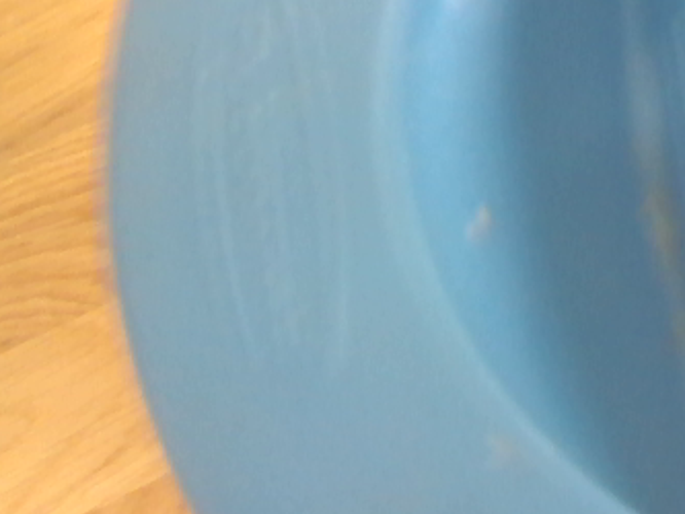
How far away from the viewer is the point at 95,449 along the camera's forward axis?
338 millimetres

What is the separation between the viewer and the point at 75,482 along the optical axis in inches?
13.23

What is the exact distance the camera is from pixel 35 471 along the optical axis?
1.106 ft

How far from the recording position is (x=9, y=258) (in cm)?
35.3

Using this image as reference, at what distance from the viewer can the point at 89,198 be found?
35.6 cm

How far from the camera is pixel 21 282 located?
35.1cm

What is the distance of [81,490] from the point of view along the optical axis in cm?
33.6

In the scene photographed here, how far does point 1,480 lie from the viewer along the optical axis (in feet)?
1.10

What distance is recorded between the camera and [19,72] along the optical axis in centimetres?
36.7
